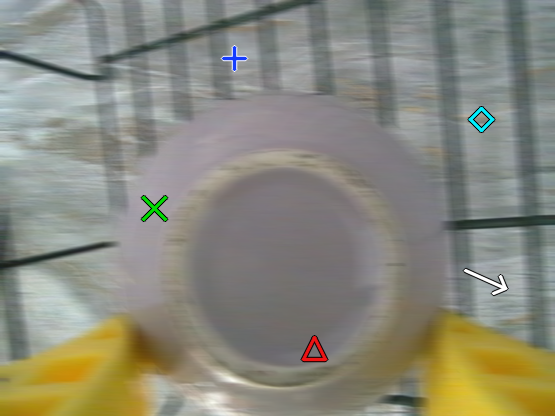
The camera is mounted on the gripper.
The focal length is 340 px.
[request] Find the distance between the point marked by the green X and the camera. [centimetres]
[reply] 7.5 centimeters
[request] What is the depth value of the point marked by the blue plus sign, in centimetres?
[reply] 19.3 centimeters
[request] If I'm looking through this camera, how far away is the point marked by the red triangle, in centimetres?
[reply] 7.1 centimeters
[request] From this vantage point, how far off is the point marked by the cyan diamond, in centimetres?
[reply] 15.5 centimeters
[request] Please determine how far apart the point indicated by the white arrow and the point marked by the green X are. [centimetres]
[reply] 16.1 centimeters
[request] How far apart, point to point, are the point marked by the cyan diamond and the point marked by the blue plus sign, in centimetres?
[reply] 13.3 centimeters
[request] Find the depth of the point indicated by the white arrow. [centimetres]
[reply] 15.7 centimeters
